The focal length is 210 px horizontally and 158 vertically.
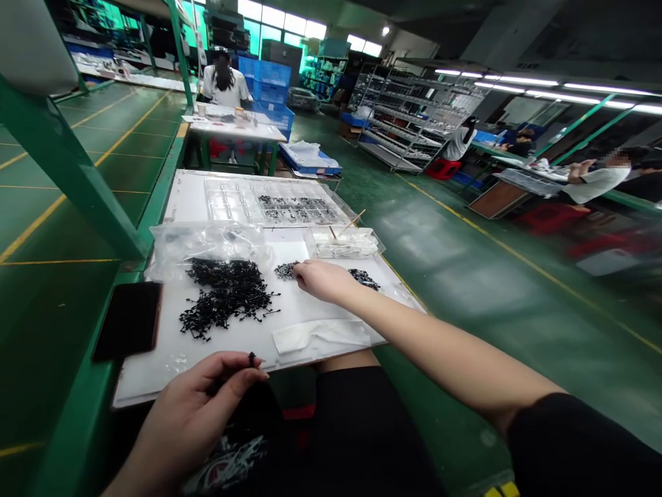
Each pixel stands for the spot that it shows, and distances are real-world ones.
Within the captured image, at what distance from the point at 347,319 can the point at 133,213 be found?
2.217 ft

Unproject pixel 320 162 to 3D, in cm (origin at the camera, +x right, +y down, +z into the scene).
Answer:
(-9.1, -85.0, 160.2)

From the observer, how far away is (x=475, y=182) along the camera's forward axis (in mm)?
4385

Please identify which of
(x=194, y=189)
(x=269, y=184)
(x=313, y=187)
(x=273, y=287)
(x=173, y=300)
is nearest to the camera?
(x=173, y=300)

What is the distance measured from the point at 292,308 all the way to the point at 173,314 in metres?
0.222

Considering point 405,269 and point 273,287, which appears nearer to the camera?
point 273,287

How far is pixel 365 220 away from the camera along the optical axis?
2.378 m

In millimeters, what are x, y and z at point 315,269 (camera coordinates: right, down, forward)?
(-30, 48, 376)

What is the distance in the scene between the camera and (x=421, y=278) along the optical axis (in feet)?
6.454

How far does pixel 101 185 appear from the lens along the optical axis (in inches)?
10.73

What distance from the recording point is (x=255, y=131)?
4.581 feet

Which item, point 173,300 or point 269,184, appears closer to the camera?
point 173,300

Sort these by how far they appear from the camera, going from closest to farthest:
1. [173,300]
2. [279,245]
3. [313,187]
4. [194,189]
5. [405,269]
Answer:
1. [173,300]
2. [279,245]
3. [194,189]
4. [313,187]
5. [405,269]

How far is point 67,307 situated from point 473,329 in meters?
2.181

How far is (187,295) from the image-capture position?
1.269ft

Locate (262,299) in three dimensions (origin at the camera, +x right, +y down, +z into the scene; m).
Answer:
(-0.145, 0.142, 0.431)

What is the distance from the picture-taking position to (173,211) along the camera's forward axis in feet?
1.893

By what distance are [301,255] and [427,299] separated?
4.892ft

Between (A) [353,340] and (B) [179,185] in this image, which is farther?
(B) [179,185]

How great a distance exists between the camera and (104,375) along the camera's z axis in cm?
26.7

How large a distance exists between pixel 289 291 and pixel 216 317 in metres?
0.160

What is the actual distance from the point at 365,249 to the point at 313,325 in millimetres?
310

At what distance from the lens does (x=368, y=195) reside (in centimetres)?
294.5
